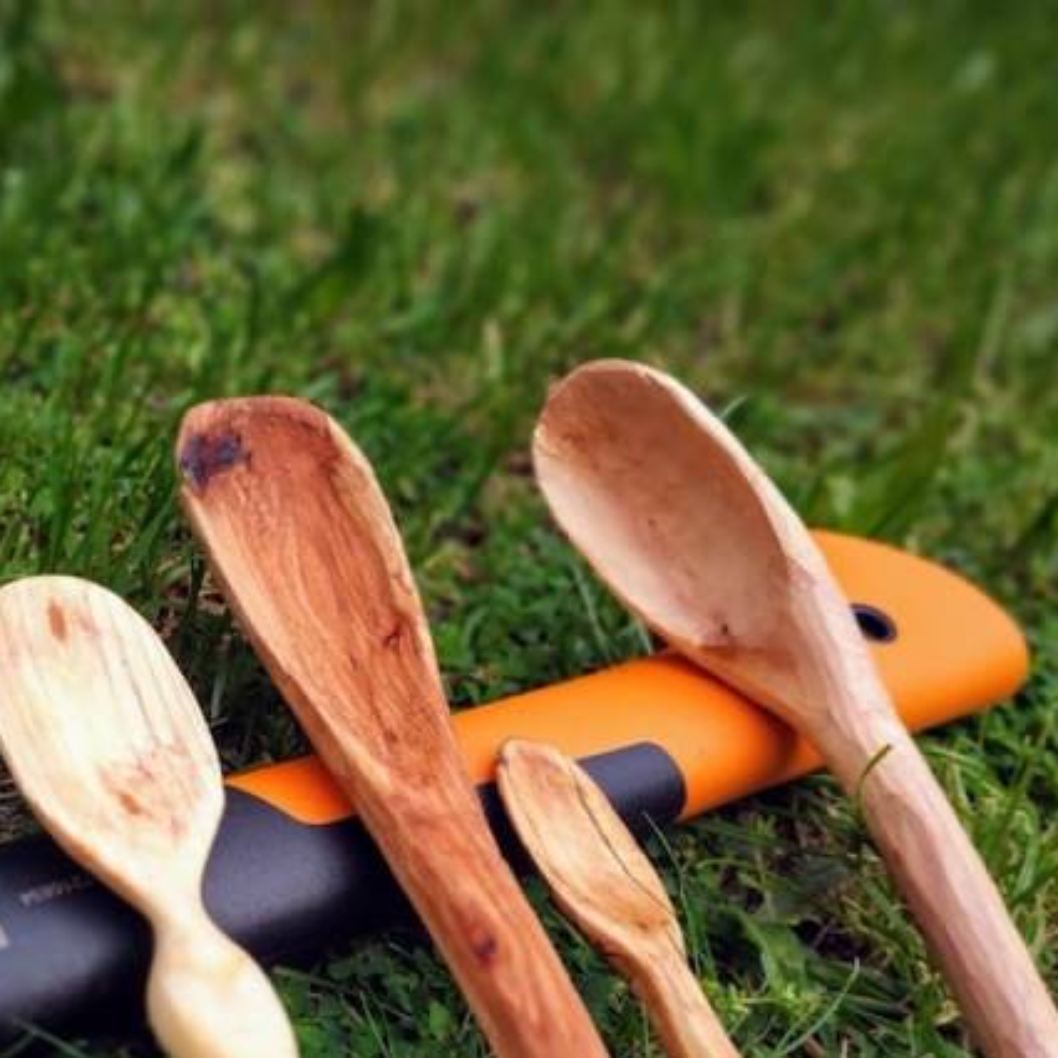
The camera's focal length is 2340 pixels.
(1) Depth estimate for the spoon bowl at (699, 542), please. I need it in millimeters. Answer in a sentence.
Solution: The camera sees the spoon bowl at (699, 542) at a depth of 433 millimeters.
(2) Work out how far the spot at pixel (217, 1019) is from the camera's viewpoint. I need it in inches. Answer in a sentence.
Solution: Relative to the camera, the spot at pixel (217, 1019) sits at a depth of 13.3 inches.
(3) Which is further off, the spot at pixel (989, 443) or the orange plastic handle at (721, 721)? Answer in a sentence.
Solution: Of the two, the spot at pixel (989, 443) and the orange plastic handle at (721, 721), the farther is the spot at pixel (989, 443).
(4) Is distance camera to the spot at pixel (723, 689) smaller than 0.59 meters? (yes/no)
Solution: Yes.
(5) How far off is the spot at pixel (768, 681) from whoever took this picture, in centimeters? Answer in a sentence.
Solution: In this image, the depth of the spot at pixel (768, 681) is roughly 41.8 centimeters.
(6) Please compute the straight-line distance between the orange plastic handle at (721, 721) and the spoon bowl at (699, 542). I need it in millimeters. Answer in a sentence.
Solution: Taking depth into account, the orange plastic handle at (721, 721) and the spoon bowl at (699, 542) are 37 millimeters apart.
